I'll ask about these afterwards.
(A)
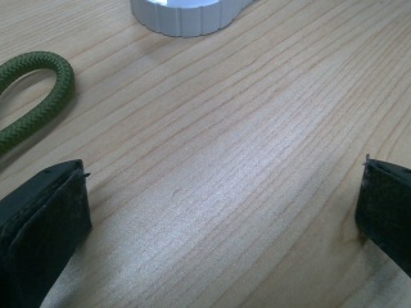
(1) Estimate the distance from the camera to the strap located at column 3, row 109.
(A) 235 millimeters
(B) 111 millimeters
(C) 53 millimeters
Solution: B
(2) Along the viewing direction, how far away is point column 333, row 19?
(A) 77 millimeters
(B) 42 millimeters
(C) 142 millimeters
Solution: C
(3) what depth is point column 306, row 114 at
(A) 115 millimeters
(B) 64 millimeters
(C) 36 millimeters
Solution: A
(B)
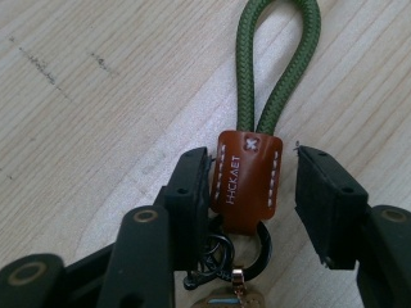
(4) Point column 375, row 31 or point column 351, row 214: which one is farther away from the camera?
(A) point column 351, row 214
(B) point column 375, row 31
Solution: B
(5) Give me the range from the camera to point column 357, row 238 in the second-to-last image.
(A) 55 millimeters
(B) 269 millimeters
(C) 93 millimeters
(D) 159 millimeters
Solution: C
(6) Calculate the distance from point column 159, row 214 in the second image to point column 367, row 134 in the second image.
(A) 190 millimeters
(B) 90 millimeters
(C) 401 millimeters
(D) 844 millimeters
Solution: B
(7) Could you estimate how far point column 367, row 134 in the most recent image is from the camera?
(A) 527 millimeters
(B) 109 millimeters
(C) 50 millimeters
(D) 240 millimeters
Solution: B
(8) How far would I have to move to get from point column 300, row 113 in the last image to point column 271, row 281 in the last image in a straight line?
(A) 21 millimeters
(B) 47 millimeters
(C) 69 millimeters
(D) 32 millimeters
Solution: C
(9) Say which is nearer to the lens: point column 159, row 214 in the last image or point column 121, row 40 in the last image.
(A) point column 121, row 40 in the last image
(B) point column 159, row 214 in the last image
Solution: B
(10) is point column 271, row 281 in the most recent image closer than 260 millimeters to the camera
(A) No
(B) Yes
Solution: B
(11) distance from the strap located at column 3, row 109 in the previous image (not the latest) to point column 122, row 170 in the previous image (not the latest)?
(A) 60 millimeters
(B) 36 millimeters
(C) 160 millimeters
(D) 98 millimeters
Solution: A
